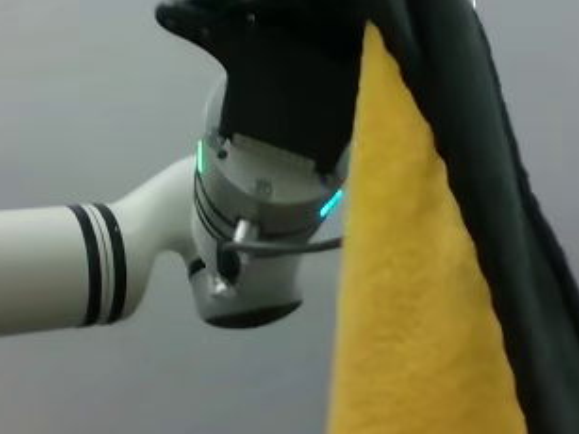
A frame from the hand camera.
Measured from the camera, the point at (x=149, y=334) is 77 cm away.
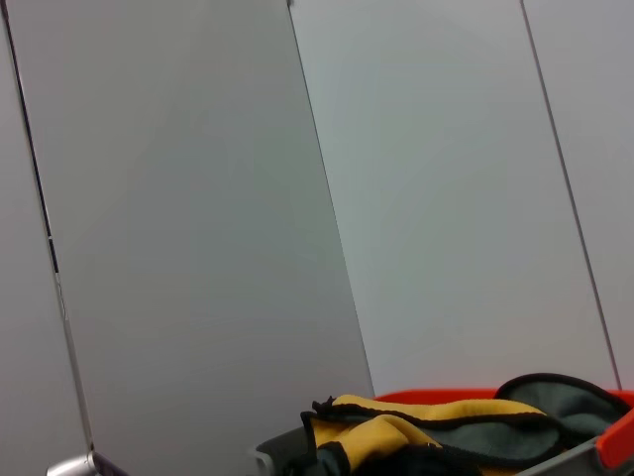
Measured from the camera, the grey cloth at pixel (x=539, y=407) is 60 cm away.
